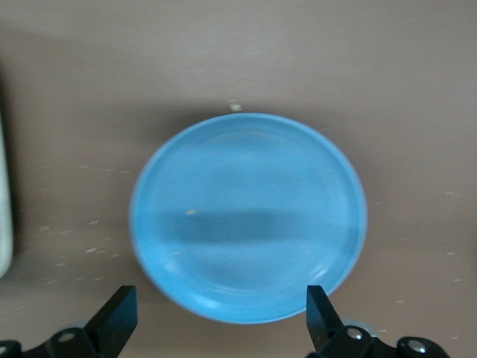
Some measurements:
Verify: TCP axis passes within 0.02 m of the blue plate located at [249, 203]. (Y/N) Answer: N
